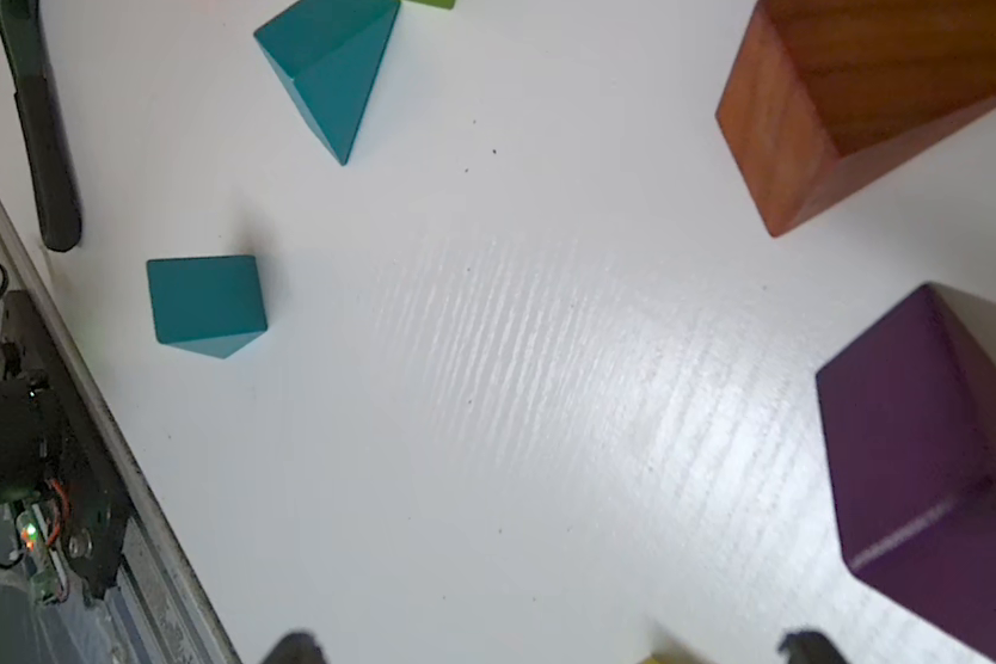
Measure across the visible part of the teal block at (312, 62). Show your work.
Actual span: about 3.7 cm
Edges: (259, 45), (374, 83)
Span in pixels = sqrt((374 - 259)^2 + (83 - 45)^2) = 121 px
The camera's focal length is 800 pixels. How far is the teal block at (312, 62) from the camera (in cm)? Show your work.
Distance = focal length * actual span / span in pixels = 800 * 3.7 / 121 = 24.5 cm
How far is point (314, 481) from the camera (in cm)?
27.8
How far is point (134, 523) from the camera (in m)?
0.405
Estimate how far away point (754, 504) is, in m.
0.167
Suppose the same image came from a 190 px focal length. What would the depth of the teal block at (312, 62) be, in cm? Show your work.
Distance = focal length * actual span / span in pixels = 190 * 3.7 / 121 = 5.8 cm
